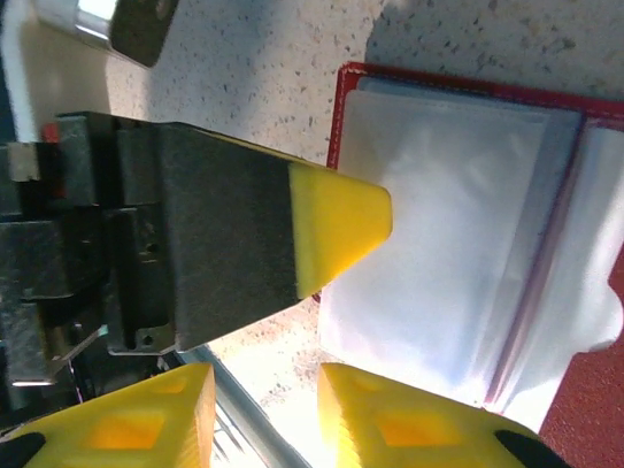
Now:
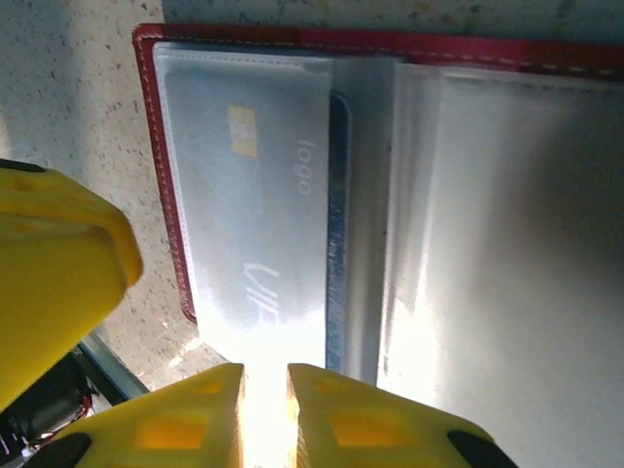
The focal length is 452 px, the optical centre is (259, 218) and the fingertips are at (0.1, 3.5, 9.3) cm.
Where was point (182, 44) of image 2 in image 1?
[384, 81]
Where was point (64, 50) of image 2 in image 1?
[247, 69]
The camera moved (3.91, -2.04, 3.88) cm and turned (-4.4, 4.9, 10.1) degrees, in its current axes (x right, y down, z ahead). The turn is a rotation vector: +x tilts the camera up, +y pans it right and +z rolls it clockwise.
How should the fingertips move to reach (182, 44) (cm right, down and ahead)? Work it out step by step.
Match in image 1: (384, 81)
Lens distortion: small
With the camera's turn undone = (384, 81) rotated by (4.4, -4.9, -10.1) degrees = (317, 28)
Disparity in x = 317 − 182 = 135 px
Pixels from centre = 317 − 259 = 58 px
Depth = (focal length × move right − pixels from centre × move ahead) ÷ disparity = (452 × 3.91 − 58 × 3.88) ÷ 135 = (1767.32 − 225.04) ÷ 135 = 1542.28 ÷ 135 = 11.4 cm
Right of the camera = (x − centre x) × depth ÷ focal length = (182 − 259) × 11.4 ÷ 452 = -1.9 cm
Down from the camera = (y − centre y) × depth ÷ focal length = (44 − 218) × 11.4 ÷ 452 = -4.4 cm
Offset = (right, down, depth) − fingertips = (-1.9, -4.4, 11.4) − (0.1, 3.5, 9.3) = (-2.0, -7.9, 2.1) cm
Between the fingers? no
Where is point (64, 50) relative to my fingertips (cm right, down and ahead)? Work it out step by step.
Match in image 1: (247, 69)
Lens distortion: small
With the camera's turn undone = (247, 69) rotated by (4.4, -4.9, -10.1) degrees = (177, 36)
Disparity in x = 177 − 64 = 113 px
Pixels from centre = 177 − 259 = -82 px
Depth = (focal length × move right − pixels from centre × move ahead) ÷ disparity = (452 × 3.91 − (-82) × 3.88) ÷ 113 = (1767.32 − (-318.16)) ÷ 113 = 2085.48 ÷ 113 = 18.5 cm
Right of the camera = (x − centre x) × depth ÷ focal length = (64 − 259) × 18.5 ÷ 452 = -8.0 cm
Down from the camera = (y − centre y) × depth ÷ focal length = (50 − 218) × 18.5 ÷ 452 = -6.9 cm
Offset = (right, down, depth) − fingertips = (-8.0, -6.9, 18.5) − (0.1, 3.5, 9.3) = (-8.1, -10.4, 9.2) cm
Between the fingers? no
